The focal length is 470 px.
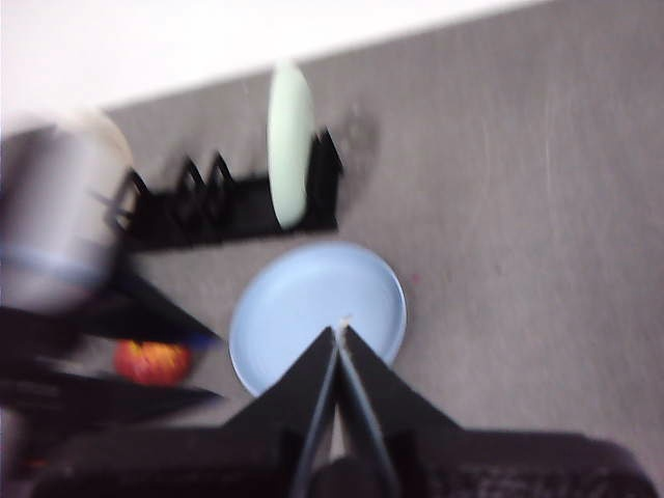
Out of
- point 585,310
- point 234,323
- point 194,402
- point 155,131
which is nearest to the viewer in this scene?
point 194,402

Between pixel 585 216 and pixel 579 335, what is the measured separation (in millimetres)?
141

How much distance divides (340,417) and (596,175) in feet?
1.70

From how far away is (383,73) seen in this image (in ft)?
2.49

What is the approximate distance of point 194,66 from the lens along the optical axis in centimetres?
90.1

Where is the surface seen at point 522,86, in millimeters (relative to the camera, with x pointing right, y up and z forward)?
(250, 221, 646)

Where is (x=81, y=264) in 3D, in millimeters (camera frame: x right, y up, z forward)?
(-115, -7, 210)

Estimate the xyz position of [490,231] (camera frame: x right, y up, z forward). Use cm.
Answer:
(17.0, 1.8, 53.1)

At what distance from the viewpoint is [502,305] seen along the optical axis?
1.568 ft

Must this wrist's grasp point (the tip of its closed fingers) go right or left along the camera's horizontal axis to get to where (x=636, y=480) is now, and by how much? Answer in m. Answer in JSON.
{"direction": "right", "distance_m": 0.034}

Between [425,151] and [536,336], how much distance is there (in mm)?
290

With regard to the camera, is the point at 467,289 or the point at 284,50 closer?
the point at 467,289

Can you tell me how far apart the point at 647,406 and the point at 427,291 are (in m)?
0.22

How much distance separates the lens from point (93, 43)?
2.870 ft

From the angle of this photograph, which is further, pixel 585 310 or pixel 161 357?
pixel 161 357

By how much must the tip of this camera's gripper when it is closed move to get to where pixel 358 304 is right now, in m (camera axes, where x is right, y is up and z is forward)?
(0.021, -0.038, 0.392)

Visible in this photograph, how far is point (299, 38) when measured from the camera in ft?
2.77

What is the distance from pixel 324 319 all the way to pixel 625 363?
0.29 meters

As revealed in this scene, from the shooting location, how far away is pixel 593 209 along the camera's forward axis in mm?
509

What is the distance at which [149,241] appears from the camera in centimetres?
66.2

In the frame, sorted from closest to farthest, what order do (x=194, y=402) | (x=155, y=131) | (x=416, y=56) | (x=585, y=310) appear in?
(x=194, y=402), (x=585, y=310), (x=416, y=56), (x=155, y=131)

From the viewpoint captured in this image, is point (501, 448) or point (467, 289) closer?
point (501, 448)

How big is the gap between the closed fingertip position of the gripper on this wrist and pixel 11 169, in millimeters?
170

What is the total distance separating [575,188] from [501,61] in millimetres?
262

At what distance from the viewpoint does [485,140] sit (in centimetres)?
61.1

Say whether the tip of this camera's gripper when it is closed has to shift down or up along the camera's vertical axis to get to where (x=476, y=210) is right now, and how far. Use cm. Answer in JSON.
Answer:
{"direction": "up", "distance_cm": 7.0}

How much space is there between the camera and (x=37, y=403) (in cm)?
20.2
